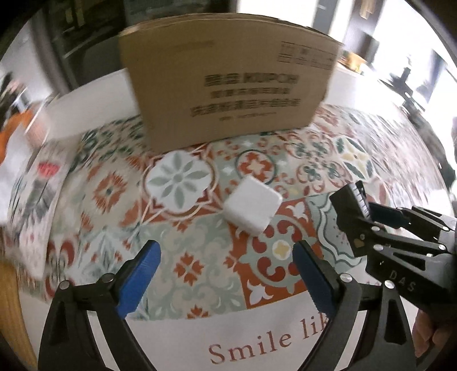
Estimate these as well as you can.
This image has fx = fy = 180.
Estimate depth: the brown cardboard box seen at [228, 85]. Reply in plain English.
It's roughly 6 in from the lens.
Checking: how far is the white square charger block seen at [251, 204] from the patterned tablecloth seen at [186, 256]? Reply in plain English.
It comes to 3 in.
